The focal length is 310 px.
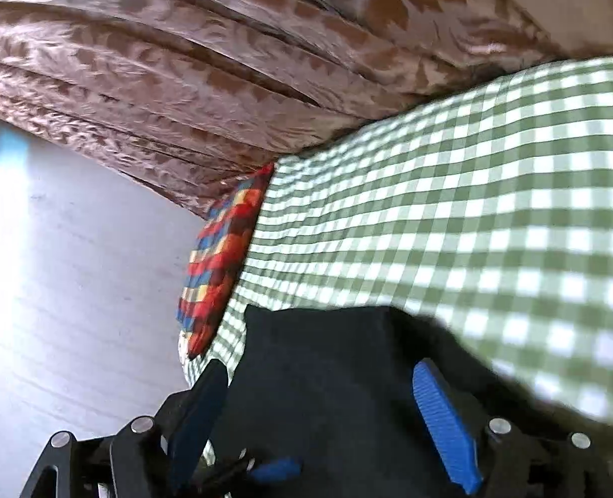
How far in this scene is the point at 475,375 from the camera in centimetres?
14.8

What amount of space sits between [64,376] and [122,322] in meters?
0.60

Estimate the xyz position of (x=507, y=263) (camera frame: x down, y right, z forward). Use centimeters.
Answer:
(0.5, 12.5, 16.2)

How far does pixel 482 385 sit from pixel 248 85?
41.9 cm

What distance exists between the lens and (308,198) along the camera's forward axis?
49.5 centimetres

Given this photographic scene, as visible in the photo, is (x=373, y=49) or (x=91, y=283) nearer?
(x=373, y=49)

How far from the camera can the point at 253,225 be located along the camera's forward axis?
623mm

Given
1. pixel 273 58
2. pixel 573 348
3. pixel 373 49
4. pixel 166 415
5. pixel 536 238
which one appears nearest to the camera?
pixel 166 415

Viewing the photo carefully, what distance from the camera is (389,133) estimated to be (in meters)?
0.35

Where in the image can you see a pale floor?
(43,277)

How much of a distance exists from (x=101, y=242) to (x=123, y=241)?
0.485 ft

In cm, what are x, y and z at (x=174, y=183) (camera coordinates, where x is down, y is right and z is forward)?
(-21.1, -40.7, 88.2)

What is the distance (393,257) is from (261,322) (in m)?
0.19

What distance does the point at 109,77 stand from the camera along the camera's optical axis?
0.38m

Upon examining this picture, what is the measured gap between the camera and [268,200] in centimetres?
62.5

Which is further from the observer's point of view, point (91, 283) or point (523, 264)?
point (91, 283)

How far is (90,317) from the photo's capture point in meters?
1.53

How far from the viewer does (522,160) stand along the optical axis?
17.8 centimetres
